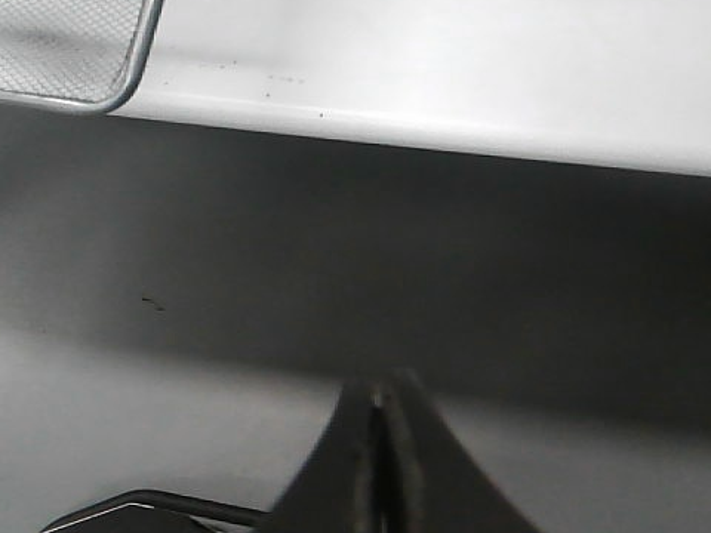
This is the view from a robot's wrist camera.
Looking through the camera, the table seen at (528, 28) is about 390 millimeters away.
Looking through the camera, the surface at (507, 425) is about 1062 millimeters away.
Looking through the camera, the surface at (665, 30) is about 380 millimeters away.
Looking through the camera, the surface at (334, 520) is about 75 millimeters away.
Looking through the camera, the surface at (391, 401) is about 102 millimeters away.
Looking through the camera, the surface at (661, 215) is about 1117 millimeters away.
